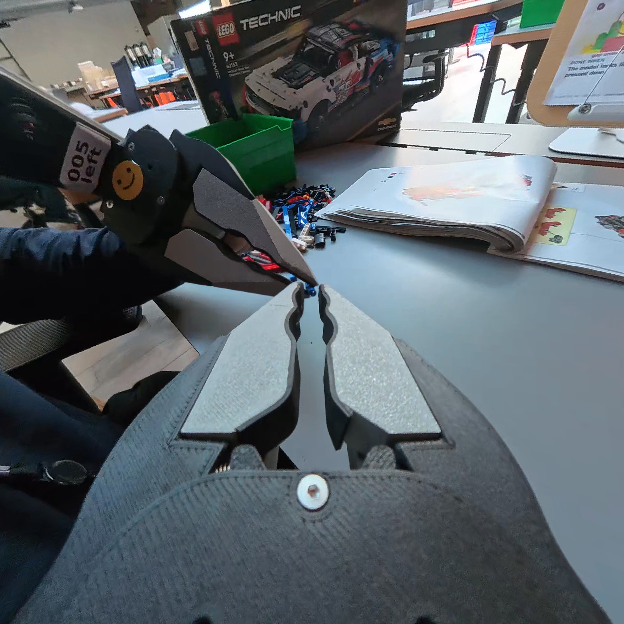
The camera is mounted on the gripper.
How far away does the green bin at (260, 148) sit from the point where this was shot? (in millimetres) 470 mm.
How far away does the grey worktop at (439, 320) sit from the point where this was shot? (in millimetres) 251 mm.
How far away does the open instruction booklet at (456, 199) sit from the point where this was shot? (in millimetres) 352 mm.
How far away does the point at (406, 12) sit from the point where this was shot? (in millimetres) 513 mm.
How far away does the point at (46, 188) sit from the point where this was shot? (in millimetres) 2145 mm.
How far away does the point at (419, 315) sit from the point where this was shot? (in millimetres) 260 mm.
